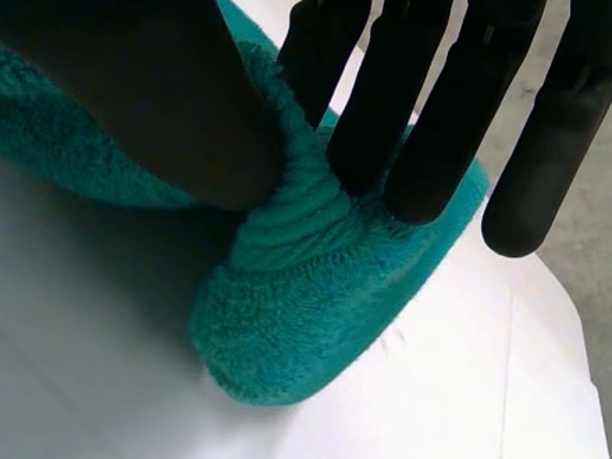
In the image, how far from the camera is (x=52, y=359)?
0.529ft

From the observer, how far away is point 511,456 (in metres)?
0.301

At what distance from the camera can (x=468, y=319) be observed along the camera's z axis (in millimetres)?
373

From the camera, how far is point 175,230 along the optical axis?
0.749 ft

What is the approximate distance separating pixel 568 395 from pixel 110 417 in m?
0.376

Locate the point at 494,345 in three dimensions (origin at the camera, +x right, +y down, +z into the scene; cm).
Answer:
(13.3, 8.2, 37.7)

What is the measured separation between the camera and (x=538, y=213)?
0.117 metres

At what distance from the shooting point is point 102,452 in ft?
0.508

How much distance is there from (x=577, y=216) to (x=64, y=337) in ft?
1.912

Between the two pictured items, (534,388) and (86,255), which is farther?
(534,388)

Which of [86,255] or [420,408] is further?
[420,408]

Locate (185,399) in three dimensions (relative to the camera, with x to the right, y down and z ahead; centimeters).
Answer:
(-3.9, 5.6, 18.3)

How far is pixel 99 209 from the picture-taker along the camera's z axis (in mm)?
207

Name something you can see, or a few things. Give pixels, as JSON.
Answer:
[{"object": "towel", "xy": [302, 287]}]

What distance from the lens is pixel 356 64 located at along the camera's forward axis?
567 mm

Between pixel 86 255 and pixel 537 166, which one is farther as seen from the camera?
pixel 86 255

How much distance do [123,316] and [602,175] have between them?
55.9 centimetres

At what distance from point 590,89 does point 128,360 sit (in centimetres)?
15.1
